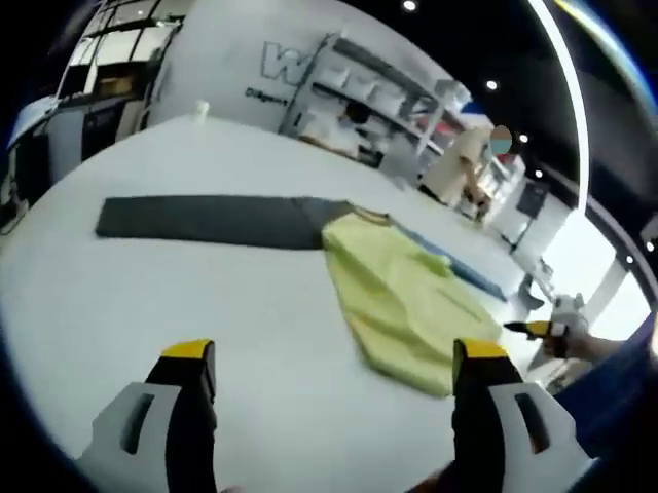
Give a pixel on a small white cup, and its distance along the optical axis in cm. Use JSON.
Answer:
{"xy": [202, 107], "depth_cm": 63.9}

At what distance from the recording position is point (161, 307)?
138 mm

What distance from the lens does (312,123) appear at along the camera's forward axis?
62.95 inches

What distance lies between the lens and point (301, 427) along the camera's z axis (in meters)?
0.117

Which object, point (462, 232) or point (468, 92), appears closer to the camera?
point (462, 232)

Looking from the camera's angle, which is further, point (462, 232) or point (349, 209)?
point (462, 232)

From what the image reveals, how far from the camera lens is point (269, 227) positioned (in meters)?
0.296

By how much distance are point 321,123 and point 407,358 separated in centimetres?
181.2

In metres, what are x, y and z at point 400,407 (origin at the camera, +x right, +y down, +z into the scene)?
(0.062, 0.150, 0.158)

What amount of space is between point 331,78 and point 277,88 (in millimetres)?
767

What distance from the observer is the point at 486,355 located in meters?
0.072

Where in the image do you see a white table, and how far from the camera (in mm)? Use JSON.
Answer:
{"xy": [154, 298], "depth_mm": 139}

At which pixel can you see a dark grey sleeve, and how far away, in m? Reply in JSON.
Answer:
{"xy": [206, 219], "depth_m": 0.250}

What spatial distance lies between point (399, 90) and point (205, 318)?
3.393m

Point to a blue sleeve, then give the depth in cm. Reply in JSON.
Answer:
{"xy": [452, 265], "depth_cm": 46.3}

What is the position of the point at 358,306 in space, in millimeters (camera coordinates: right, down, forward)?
(28, 68, 241)

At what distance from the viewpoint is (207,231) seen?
233mm

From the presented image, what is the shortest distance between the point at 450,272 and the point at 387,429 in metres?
0.384

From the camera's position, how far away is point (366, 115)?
5.127 feet

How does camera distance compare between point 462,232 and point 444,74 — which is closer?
point 462,232

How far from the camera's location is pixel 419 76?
228.6 centimetres
